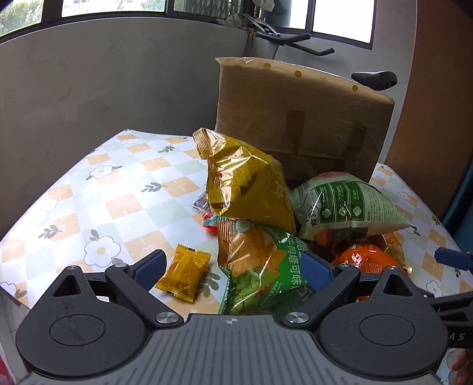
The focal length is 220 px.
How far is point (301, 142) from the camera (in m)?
0.331
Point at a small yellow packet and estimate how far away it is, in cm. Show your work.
Location: (185, 271)
Edges: (170, 264), (201, 279)
Span in the image = √((201 − 170)² + (279 − 264)²) = 34 px
True span ≈ 3.9 cm
Depth = focal length × true span / span in the image = 220 × 3.9 / 34 = 25.2 cm
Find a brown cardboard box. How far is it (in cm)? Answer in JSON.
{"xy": [301, 118], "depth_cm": 30.9}
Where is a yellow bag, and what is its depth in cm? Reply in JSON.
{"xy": [248, 189], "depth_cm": 19.8}
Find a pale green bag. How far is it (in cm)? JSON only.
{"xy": [346, 207], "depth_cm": 24.6}
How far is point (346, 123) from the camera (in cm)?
30.2
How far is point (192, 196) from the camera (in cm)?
37.2
